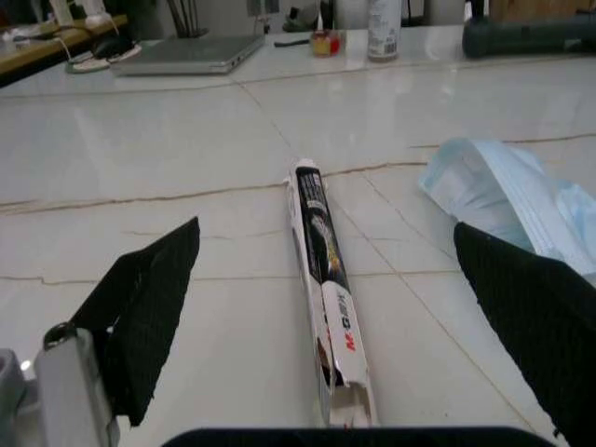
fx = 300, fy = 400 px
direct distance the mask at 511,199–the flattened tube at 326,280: 5 in.
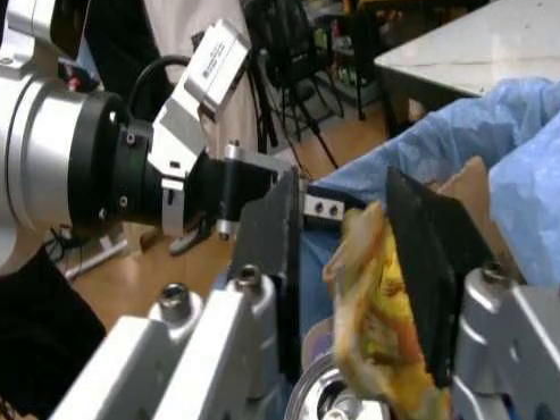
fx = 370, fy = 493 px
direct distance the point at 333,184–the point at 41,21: 9 in.
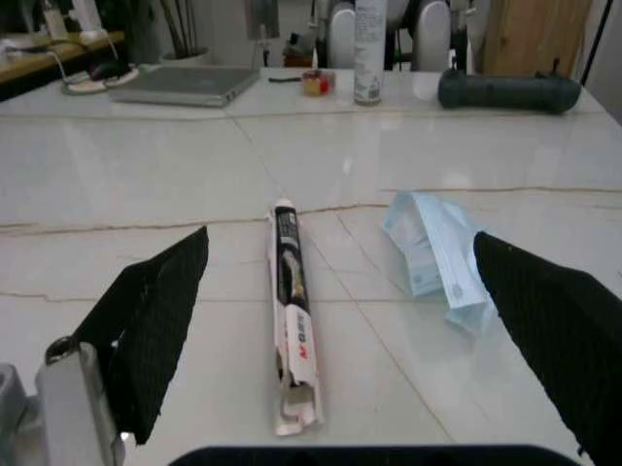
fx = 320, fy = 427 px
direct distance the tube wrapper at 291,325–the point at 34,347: 9 in.
